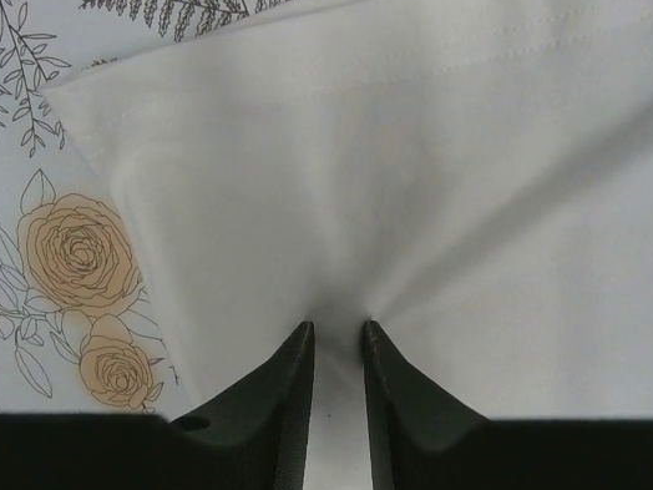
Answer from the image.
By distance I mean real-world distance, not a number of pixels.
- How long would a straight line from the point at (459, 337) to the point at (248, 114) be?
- approximately 0.090 m
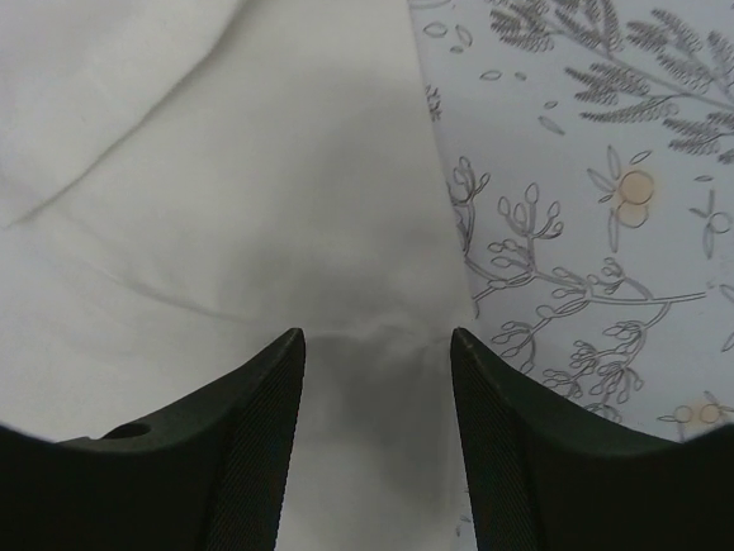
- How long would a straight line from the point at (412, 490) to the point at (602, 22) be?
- approximately 0.161 m
